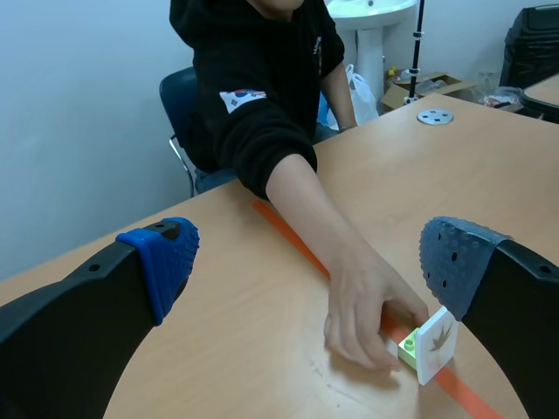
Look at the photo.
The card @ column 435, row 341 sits 299 millimeters from the camera.
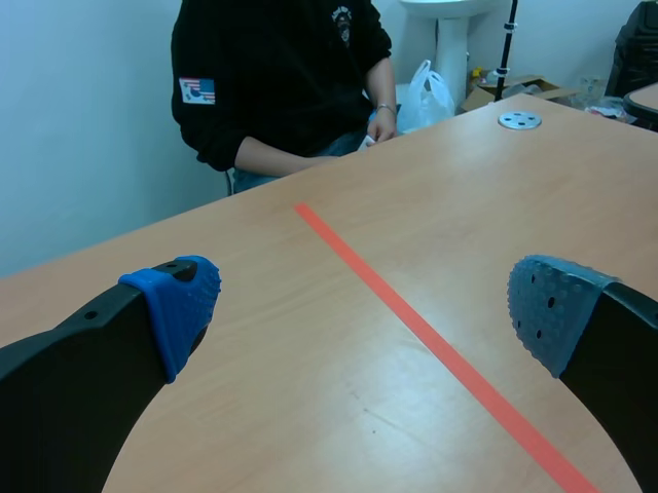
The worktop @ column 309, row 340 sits 409 millimeters from the camera.
